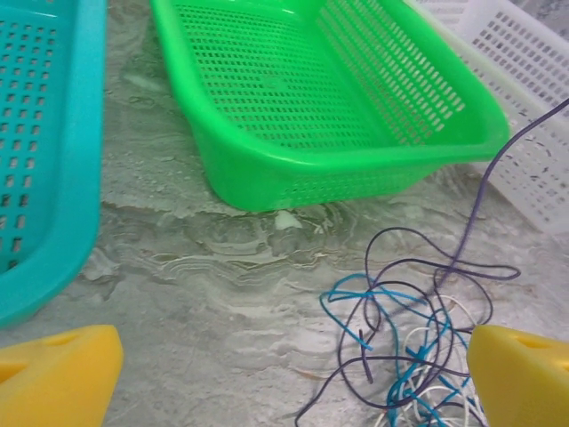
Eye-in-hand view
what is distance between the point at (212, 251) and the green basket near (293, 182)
A straight line from the point at (212, 251) to the green basket near (293, 182) would be 73mm long.

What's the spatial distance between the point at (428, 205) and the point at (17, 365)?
The point at (428, 205) and the point at (17, 365) sit about 334mm from each other.

